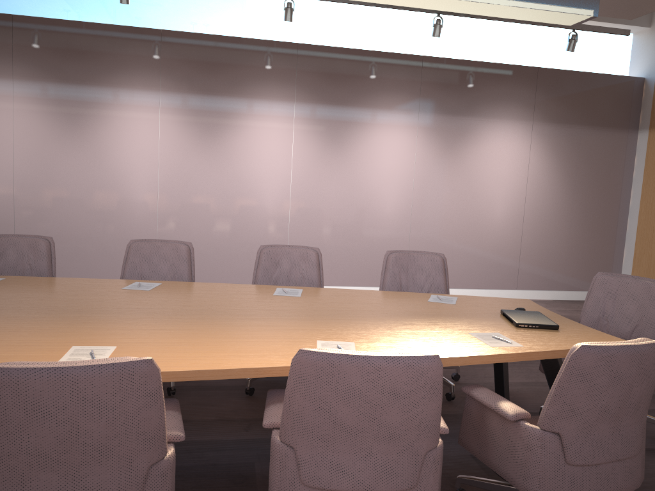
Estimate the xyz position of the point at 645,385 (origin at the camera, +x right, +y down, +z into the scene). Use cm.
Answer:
(119, 52, 213)

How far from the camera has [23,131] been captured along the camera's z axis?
6.29m

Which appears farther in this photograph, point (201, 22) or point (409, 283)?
point (201, 22)

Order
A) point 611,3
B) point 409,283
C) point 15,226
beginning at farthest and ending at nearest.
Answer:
point 15,226 → point 611,3 → point 409,283

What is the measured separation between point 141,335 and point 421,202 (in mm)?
5238

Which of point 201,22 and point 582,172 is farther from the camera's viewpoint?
point 582,172

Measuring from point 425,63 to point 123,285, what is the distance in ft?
16.3

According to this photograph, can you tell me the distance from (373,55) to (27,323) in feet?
17.8

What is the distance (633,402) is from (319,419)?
1.22m

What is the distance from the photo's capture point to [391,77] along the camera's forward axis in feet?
22.8

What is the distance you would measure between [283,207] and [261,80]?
1.52 metres

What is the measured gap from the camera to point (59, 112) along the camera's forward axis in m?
6.34

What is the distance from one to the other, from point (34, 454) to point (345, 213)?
570cm

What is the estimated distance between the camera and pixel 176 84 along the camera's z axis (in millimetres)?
6518

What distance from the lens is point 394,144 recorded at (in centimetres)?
707

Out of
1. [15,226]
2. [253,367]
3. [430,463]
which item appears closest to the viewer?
[430,463]

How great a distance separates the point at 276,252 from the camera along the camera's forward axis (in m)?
4.25

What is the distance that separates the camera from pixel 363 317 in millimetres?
3036

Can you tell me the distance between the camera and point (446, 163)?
7.22 metres

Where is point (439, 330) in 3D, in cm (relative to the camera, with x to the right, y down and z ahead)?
(57, 43, 286)

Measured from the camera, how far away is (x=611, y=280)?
376cm

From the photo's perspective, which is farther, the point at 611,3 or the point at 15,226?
the point at 15,226

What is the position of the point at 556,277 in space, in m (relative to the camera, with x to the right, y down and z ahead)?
(3.11, 0.44, 7.71)
